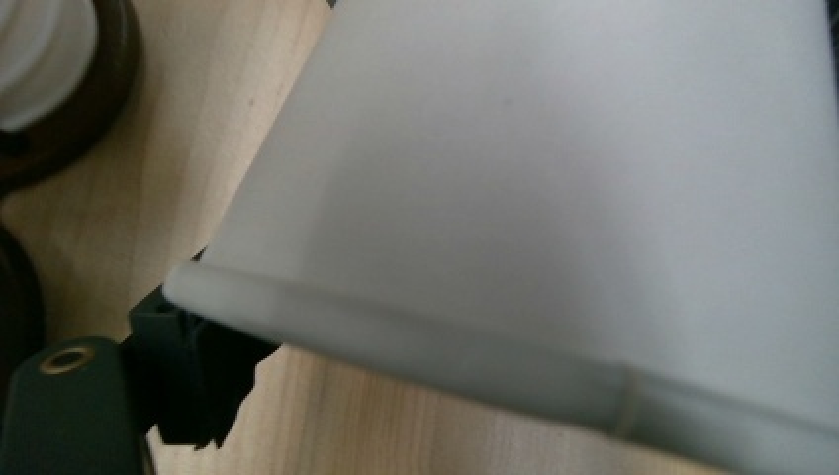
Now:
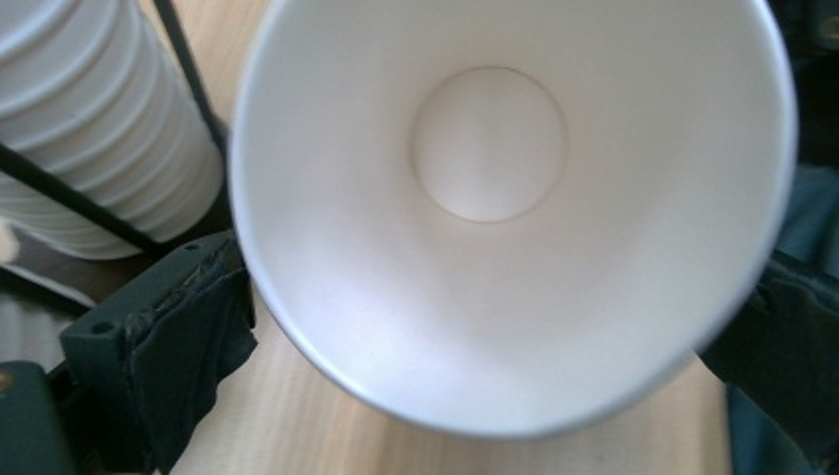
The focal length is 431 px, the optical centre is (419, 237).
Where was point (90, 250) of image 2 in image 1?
out of view
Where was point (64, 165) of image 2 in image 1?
out of view
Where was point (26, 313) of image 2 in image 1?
out of view
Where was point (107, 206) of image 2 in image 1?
out of view
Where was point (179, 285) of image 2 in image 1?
on the gripper
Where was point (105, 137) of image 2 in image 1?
out of view
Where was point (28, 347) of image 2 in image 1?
out of view
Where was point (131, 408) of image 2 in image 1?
on the gripper
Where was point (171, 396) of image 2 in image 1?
on the gripper
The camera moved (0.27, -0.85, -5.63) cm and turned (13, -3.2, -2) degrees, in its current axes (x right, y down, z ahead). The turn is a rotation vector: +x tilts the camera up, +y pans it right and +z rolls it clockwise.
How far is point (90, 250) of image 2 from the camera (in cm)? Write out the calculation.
Same point in image 1: out of view, so can't triangulate
Depth ≈ 18.4 cm
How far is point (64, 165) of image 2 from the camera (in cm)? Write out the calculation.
Same point in image 1: out of view, so can't triangulate
Depth ≈ 13.4 cm
